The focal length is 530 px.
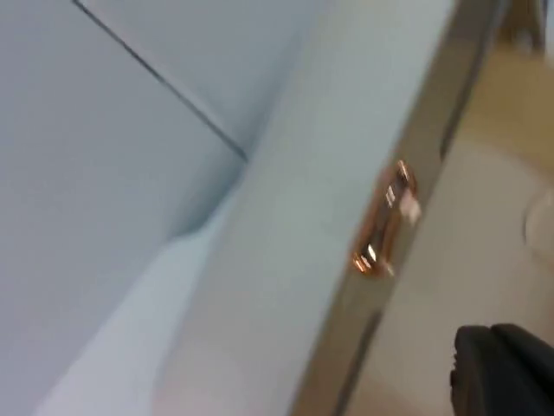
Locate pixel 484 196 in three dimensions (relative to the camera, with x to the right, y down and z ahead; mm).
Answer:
(170, -18, 446)

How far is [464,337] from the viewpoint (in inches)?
4.49

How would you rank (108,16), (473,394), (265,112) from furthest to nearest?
(265,112) > (108,16) > (473,394)

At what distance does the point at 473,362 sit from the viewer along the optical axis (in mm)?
103

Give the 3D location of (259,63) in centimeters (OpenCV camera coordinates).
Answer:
(-2.2, -16.0, 55.6)

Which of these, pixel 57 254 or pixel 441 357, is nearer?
pixel 441 357

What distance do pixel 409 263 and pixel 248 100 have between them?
25.0cm

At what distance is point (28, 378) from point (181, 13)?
40.8cm

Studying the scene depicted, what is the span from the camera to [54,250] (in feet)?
1.643

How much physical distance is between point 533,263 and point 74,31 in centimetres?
39.1

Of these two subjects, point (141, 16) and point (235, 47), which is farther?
point (235, 47)

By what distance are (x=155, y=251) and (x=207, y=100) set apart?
18.1 centimetres

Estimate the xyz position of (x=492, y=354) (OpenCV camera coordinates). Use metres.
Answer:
(0.040, 0.026, 0.101)

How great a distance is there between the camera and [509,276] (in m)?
0.418

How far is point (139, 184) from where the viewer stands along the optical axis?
53.0 centimetres

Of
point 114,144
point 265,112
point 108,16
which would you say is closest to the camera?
point 108,16

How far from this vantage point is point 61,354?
0.586 m

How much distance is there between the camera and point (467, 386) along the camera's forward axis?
0.108m

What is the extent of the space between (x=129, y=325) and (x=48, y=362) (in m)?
0.097

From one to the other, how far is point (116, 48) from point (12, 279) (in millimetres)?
229

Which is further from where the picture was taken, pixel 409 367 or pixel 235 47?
pixel 235 47

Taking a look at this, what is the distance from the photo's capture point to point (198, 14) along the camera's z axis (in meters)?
0.471

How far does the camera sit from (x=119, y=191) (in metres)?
0.516
